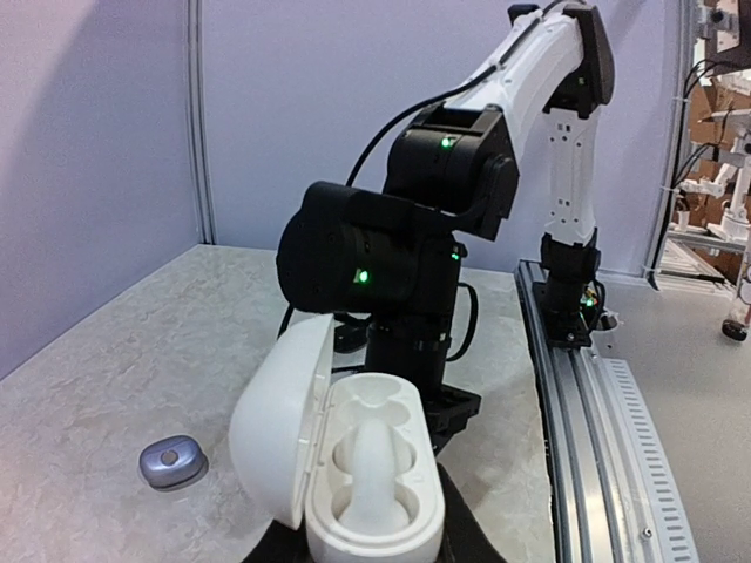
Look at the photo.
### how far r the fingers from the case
48 millimeters.

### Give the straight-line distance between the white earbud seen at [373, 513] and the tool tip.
40 millimeters.

